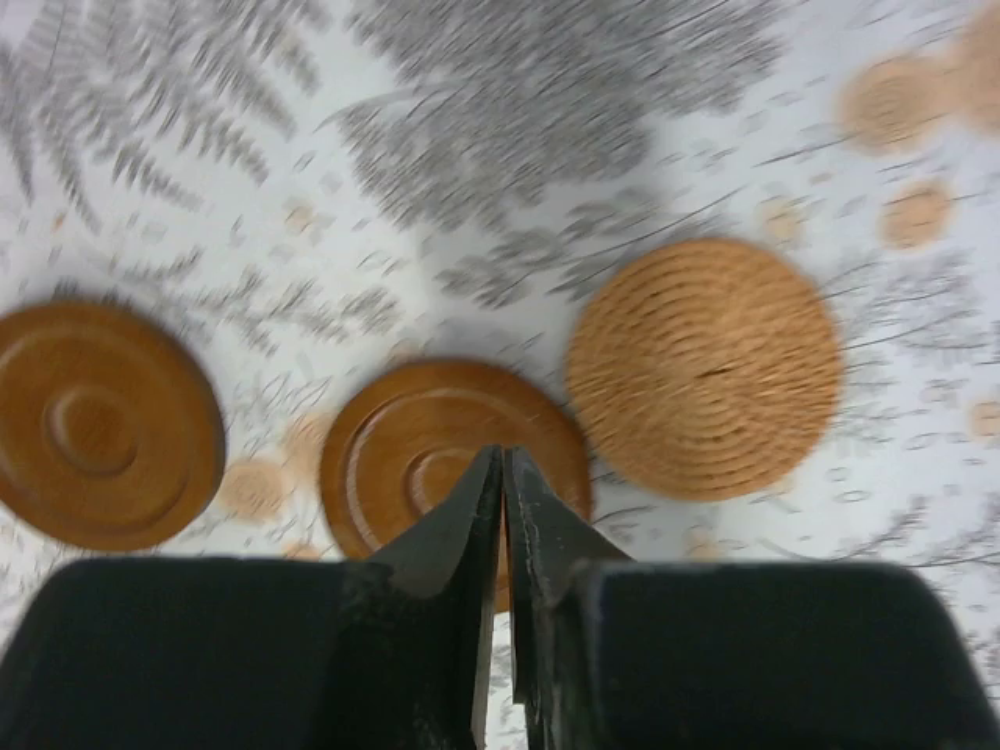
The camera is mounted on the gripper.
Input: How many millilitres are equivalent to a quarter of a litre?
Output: 250 millilitres
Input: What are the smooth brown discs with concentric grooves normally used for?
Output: Protecting surfaces beneath drinks
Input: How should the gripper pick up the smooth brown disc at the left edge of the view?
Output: It should grasp the disc gently by its rim and lift it level to avoid scratching the finish.
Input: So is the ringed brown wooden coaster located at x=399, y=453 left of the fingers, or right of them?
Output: left
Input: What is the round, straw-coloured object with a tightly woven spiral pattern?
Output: A woven coaster
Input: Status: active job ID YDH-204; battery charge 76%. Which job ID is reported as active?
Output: The active job ID is YDH-204.
